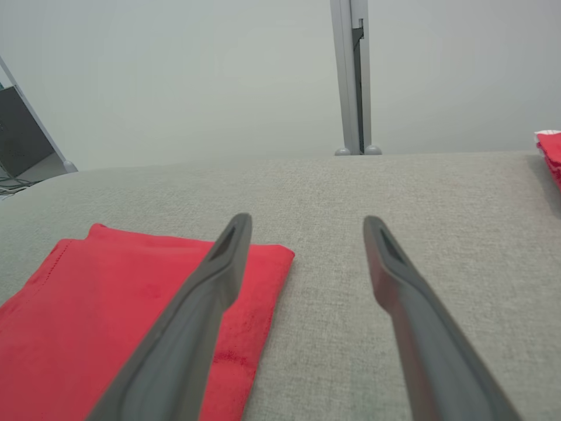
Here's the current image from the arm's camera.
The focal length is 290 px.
**Question:** Do you think point 474,126 or point 447,230 is closer to the camera?
**Answer:** Point 447,230

**Question:** Estimate how far from the lens point 53,348 is. (in inches)
**Answer:** 7.4 inches

**Question:** Report the depth value at point 528,64. (in inches)
**Answer:** 18.1 inches

**Question:** What's the depth to point 473,239? (in inches)
**Answer:** 8.1 inches

**Question:** Which one is farther, camera-wise: point 467,228 or point 547,386?
**Answer:** Point 467,228

**Question:** Say how far point 547,386 is from point 474,126. (in inches)
**Answer:** 22.7 inches

